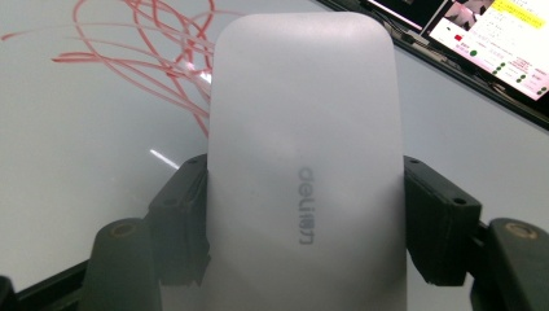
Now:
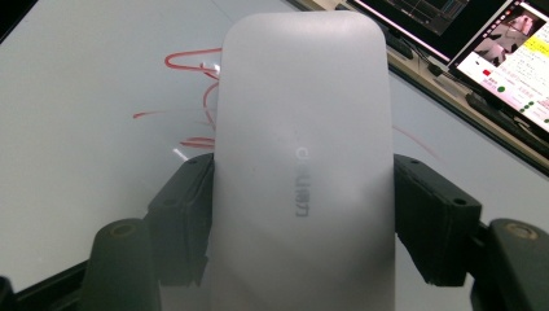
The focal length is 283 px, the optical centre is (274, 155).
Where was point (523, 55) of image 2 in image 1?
[492, 16]
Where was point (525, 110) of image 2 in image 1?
[497, 72]
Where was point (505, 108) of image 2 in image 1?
[479, 71]
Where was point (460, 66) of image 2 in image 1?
[432, 34]
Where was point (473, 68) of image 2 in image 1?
[445, 34]
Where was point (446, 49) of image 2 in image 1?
[417, 18]
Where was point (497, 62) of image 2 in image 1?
[468, 26]
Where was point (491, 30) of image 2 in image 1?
out of view
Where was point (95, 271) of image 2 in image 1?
on the gripper
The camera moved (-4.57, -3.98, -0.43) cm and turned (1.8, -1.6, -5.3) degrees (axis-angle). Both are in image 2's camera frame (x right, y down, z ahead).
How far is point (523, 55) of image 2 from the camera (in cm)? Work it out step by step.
Same point in image 1: (492, 16)
Lens distortion: small
With the camera's turn undone = (492, 16) rotated by (-1.8, 1.6, 5.3) degrees = (513, 45)
Parallax in x = 513 − 523 = -10 px
Pixels from centre = 513 − 274 = 239 px
Depth = (focal length × move right − pixels from centre × move ahead) / parallax = (283 × (-4.57) − 239 × (-0.43)) / (-10) = (-1293.31 − (-102.77)) / (-10) = -1190.54 / (-10) = 119.1 cm
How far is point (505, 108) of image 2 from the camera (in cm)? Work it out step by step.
Same point in image 1: (479, 71)
Lens distortion: small
With the camera's turn undone = (479, 71) rotated by (-1.8, 1.6, 5.3) degrees = (496, 99)
Parallax in x = 496 − 505 = -9 px, too small to triangulate
Depth ≈ 128.3 cm
